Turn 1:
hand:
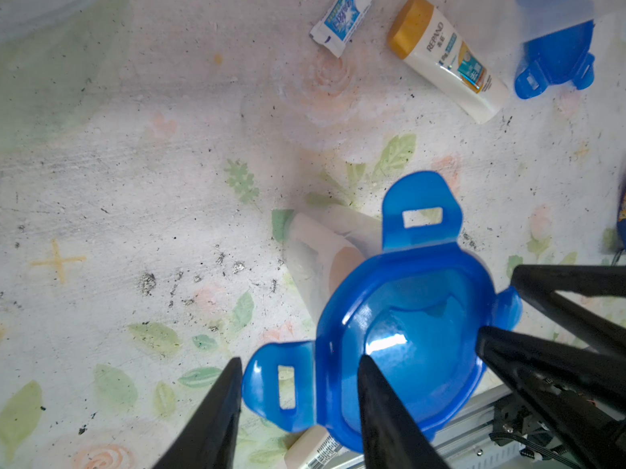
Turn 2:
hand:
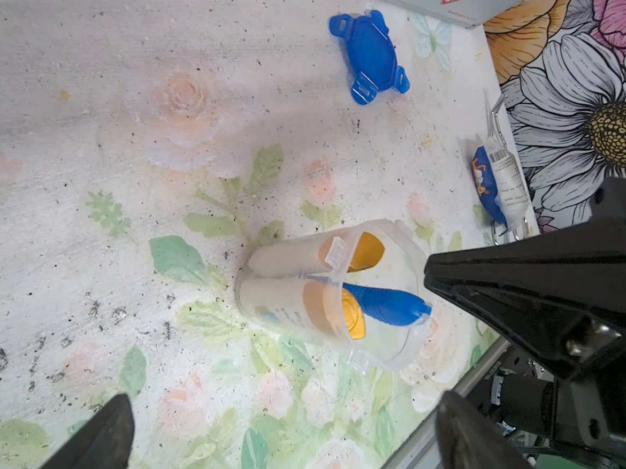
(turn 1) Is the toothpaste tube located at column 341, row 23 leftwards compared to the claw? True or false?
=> False.
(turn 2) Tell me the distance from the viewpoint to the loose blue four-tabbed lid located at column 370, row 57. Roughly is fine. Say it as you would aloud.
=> Seventeen inches.
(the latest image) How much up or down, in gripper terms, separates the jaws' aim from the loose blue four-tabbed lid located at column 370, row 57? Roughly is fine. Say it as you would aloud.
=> Up: two inches.
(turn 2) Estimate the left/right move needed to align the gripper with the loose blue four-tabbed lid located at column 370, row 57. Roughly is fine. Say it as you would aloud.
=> Right: four inches.
